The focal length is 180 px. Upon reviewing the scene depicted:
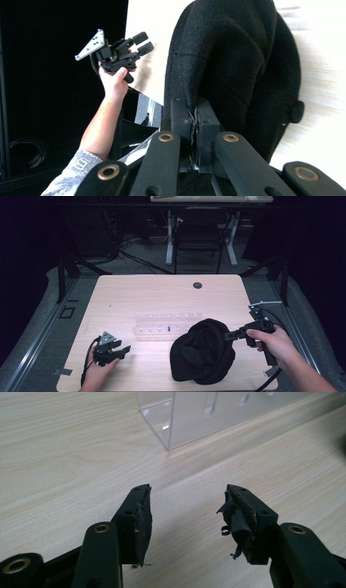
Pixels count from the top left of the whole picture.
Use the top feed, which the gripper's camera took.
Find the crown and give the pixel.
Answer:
[295, 111]

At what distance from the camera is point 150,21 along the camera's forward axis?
520mm

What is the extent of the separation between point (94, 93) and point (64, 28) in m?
0.475

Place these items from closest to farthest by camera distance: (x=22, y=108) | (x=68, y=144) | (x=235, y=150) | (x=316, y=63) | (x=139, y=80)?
(x=235, y=150) < (x=316, y=63) < (x=139, y=80) < (x=22, y=108) < (x=68, y=144)

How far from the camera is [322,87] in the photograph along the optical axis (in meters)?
0.212

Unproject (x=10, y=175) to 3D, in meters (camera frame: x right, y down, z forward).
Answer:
(-1.022, 0.484, 1.113)

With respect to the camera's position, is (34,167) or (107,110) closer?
(107,110)

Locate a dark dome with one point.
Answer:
(237, 61)

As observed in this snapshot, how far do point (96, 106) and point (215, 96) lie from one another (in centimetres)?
140.0

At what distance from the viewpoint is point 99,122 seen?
503 mm

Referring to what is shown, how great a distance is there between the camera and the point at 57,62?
110.6cm

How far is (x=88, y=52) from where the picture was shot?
0.394 metres

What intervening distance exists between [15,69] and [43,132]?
17.93 inches

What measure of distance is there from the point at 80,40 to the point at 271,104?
1.221 m

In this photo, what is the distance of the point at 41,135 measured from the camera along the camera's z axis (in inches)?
48.12

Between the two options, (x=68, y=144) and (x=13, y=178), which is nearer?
(x=13, y=178)

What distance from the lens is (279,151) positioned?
0.863 feet

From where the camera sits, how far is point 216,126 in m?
0.078

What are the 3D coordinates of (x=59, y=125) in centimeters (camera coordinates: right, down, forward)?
(-81.8, 19.4, 127.2)
